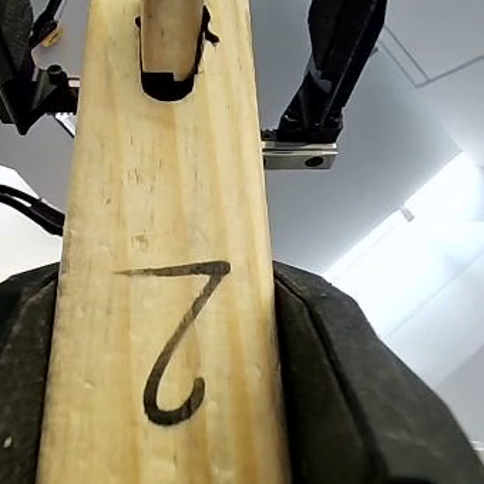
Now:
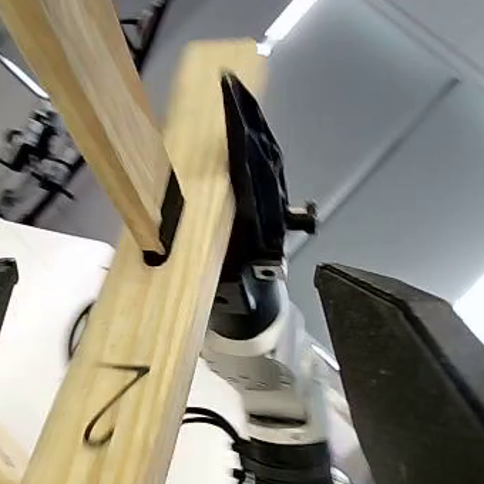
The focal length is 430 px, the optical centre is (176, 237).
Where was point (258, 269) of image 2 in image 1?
moved
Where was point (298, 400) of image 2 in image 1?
hidden
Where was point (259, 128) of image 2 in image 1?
moved
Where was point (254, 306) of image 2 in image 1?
hidden
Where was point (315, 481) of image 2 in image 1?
moved
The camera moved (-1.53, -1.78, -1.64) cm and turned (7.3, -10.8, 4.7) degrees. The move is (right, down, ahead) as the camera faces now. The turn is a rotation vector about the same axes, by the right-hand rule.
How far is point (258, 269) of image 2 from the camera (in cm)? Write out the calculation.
Match in image 1: it moved, so can't triangulate
Depth ≈ 21.2 cm
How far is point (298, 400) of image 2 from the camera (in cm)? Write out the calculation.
Match in image 1: hidden, so can't triangulate
Depth ≈ 29.5 cm
